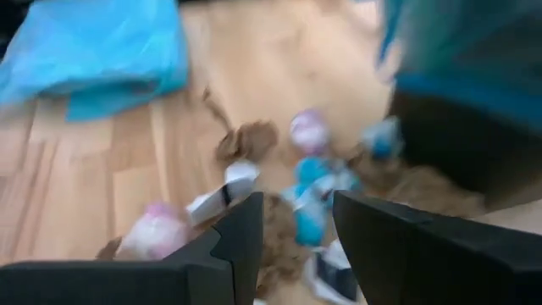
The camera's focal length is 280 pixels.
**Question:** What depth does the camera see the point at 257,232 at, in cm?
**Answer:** 9.0 centimetres

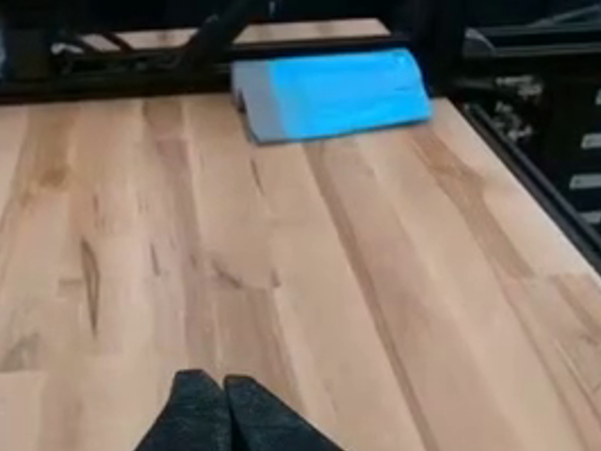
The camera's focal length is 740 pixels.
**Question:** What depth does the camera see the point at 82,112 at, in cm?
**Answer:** 63.0 centimetres

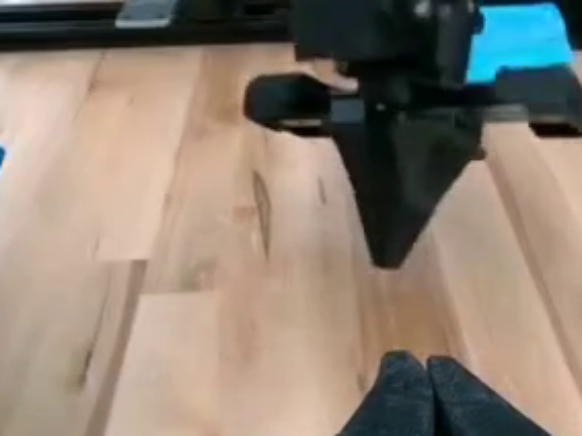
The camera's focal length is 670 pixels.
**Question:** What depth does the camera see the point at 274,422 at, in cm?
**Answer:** 29.9 centimetres

